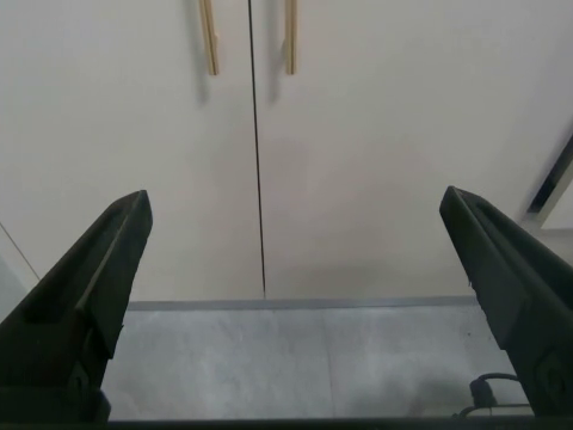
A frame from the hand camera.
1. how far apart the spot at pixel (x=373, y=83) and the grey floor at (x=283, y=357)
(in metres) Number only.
0.585
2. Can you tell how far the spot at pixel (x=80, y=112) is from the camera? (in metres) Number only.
0.475
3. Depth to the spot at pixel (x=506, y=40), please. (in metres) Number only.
0.444
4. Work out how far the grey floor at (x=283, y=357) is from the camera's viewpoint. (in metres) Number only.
0.821
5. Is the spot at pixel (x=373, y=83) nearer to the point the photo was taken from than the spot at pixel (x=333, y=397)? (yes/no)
Yes.
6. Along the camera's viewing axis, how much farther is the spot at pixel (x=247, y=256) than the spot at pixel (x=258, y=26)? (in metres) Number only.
0.265
